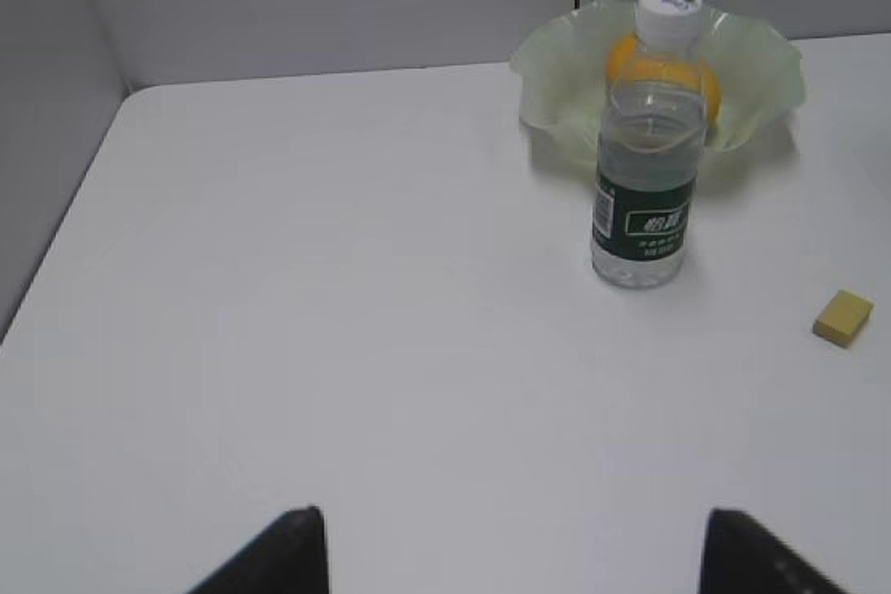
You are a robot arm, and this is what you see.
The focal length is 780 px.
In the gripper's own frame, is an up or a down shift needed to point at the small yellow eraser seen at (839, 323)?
Down.

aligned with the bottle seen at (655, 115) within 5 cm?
No.

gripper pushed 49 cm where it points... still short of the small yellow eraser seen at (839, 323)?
No.

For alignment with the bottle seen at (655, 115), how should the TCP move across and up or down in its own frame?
8.1 cm to the right, 4.1 cm up.

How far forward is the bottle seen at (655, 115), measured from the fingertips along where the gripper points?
33.4 cm.

